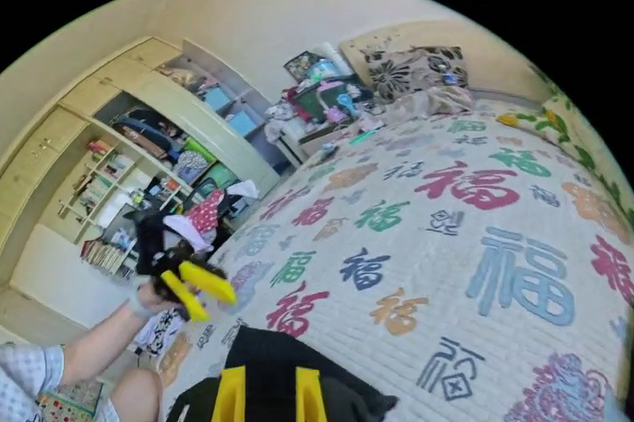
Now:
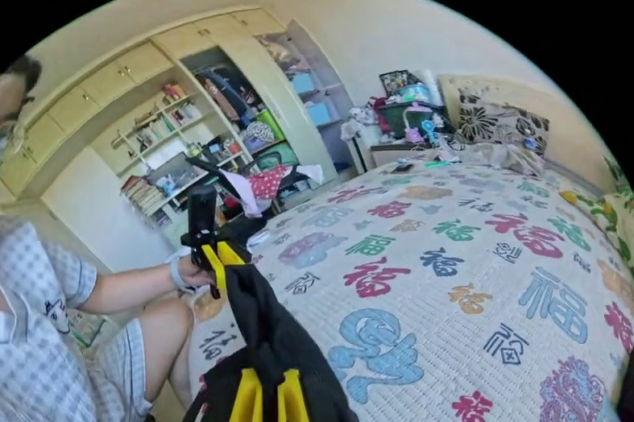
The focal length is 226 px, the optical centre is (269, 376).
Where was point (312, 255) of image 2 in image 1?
[244, 294]
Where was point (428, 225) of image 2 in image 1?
[351, 220]
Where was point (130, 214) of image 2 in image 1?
[97, 276]
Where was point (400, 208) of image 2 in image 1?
[323, 207]
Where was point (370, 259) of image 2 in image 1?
[291, 288]
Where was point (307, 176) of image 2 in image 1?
[241, 195]
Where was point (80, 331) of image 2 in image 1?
[81, 401]
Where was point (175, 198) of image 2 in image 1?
[132, 250]
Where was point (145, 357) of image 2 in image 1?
out of view
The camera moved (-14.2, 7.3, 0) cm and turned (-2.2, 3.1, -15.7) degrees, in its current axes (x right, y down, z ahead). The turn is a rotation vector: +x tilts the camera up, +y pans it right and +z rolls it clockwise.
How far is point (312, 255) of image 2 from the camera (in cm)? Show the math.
Match in image 1: (244, 294)
Lens distortion: too large to triangulate
Depth ≈ 51.3 cm
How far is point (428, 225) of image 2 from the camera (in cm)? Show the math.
Match in image 1: (351, 220)
Lens distortion: too large to triangulate
Depth ≈ 37.6 cm
